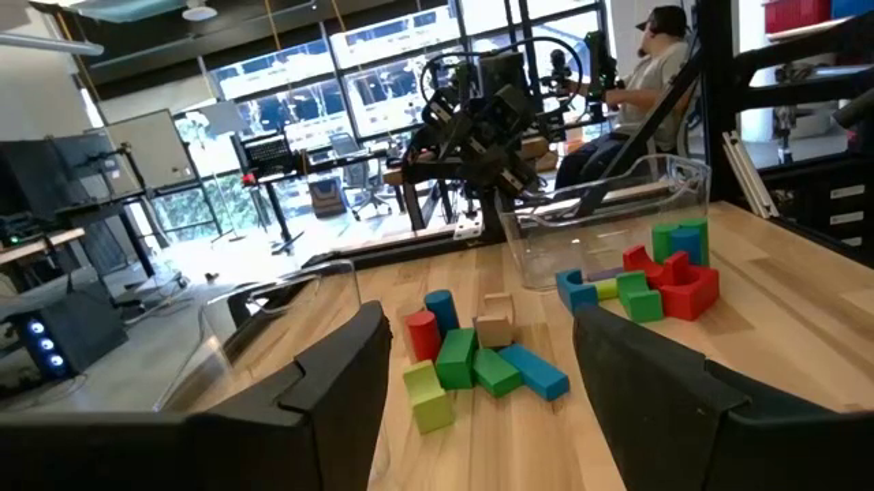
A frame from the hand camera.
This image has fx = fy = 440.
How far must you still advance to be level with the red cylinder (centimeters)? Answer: 28.3 centimetres
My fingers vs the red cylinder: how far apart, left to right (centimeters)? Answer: 3.2 centimetres left
